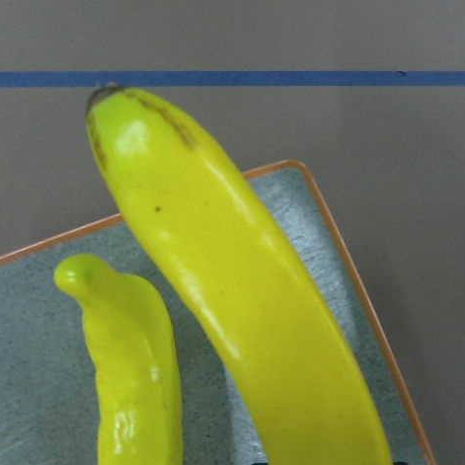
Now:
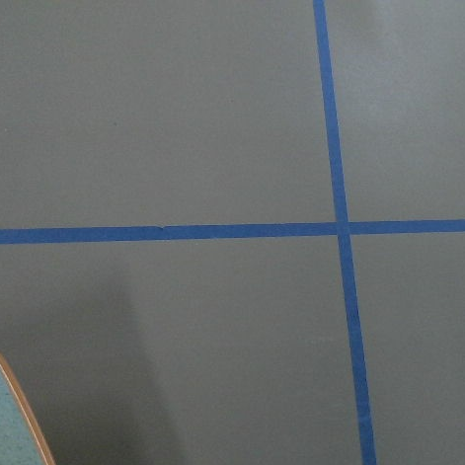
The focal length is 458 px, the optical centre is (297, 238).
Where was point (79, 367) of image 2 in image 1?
[334, 214]
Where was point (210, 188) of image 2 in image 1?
[454, 30]
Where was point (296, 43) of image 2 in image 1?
out of view
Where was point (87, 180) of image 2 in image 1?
[327, 21]
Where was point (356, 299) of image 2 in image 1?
out of view
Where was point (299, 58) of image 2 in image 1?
out of view
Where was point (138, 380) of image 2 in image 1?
[393, 230]
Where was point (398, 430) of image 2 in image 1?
out of view
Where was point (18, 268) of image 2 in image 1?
[267, 111]
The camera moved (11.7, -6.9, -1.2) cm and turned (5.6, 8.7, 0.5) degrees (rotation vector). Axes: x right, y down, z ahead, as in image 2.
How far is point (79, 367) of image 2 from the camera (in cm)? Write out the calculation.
In image 1: (334, 214)
Lens distortion: small
Without the rotation = (334, 214) rotated by (-5.6, -8.7, -0.5) degrees = (264, 259)
Parallax in x = 264 - 79 = 185 px
Pixels from centre = 264 - 297 = -33 px
Depth = (focal length * move right - pixels from centre * move ahead) / parallax = (458 * 11.7 - (-33) * (-1.2)) / 185 = (5358.6 - 39.6) / 185 = 5319 / 185 = 28.8 cm
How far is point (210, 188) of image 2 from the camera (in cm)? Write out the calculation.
In image 1: (454, 30)
Lens distortion: small
Without the rotation = (454, 30) rotated by (-5.6, -8.7, -0.5) degrees = (374, 88)
Parallax in x = 374 - 210 = 164 px
Pixels from centre = 374 - 297 = 77 px
Depth = (focal length * move right - pixels from centre * move ahead) / parallax = (458 * 11.7 - 77 * (-1.2)) / 164 = (5358.6 - (-92.4)) / 164 = 5451 / 164 = 33.2 cm
